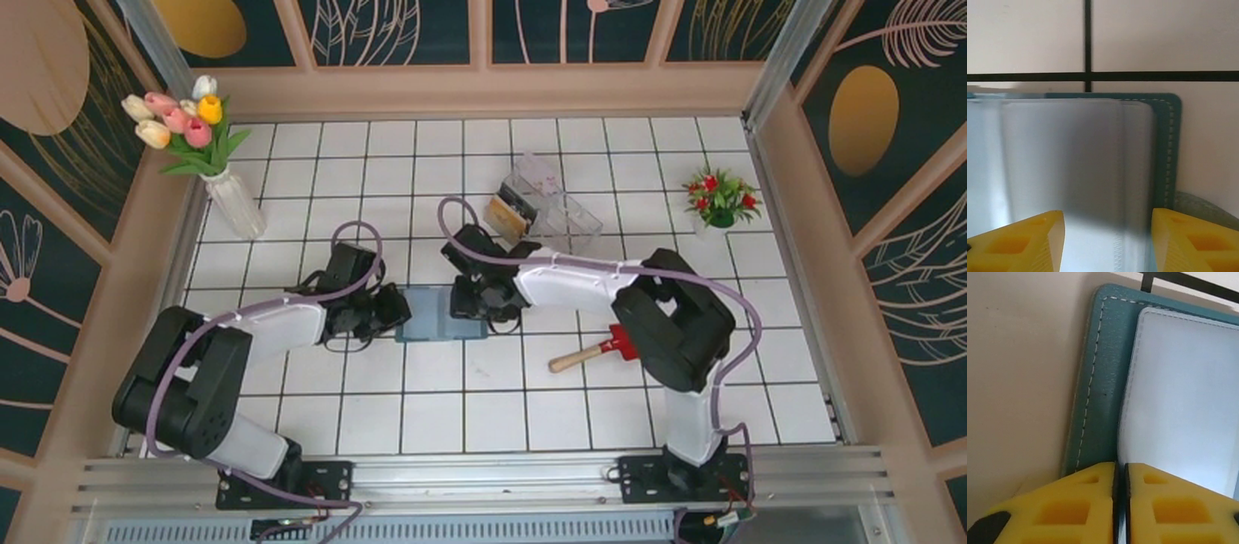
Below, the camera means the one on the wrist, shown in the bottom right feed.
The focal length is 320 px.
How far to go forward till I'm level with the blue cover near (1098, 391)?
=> 0.006 metres
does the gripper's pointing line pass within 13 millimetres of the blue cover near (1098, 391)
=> Nope
